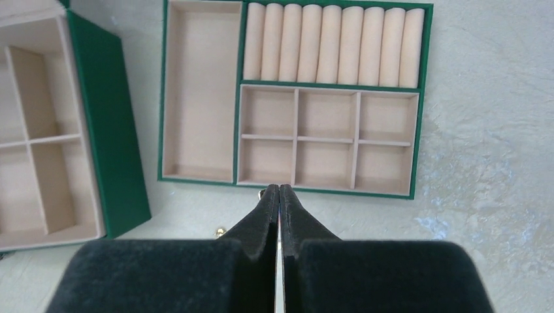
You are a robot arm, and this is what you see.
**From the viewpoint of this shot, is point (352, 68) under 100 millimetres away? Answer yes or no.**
no

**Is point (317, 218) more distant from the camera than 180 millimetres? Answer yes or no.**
yes

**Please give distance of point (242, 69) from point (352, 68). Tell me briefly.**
89 millimetres

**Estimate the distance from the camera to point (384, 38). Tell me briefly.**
About 226 millimetres.

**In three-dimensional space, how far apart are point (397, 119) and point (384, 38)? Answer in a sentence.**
That's roughly 67 millimetres.

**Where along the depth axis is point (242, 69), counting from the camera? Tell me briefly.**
Estimated at 234 millimetres.

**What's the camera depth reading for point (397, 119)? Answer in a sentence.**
Its depth is about 243 millimetres.

